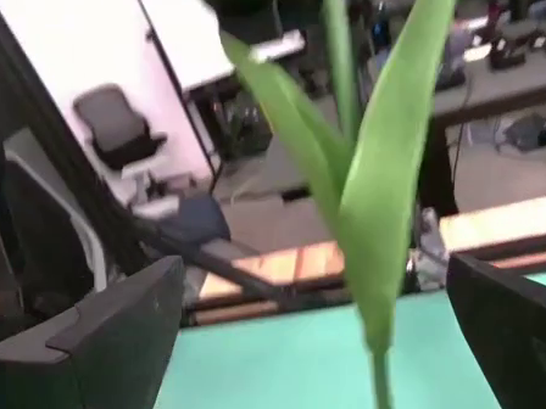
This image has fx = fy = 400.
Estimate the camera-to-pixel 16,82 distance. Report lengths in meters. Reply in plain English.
Approximately 0.47 m.
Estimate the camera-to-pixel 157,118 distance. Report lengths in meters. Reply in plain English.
Approximately 3.54 m.
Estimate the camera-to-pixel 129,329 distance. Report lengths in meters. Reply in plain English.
Approximately 0.08 m.
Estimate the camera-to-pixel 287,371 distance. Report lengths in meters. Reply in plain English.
Approximately 0.52 m.
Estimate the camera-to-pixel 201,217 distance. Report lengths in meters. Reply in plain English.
Approximately 1.56 m.
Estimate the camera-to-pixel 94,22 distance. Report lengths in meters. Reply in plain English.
Approximately 3.21 m.
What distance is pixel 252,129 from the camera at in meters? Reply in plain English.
The depth is 3.70 m.
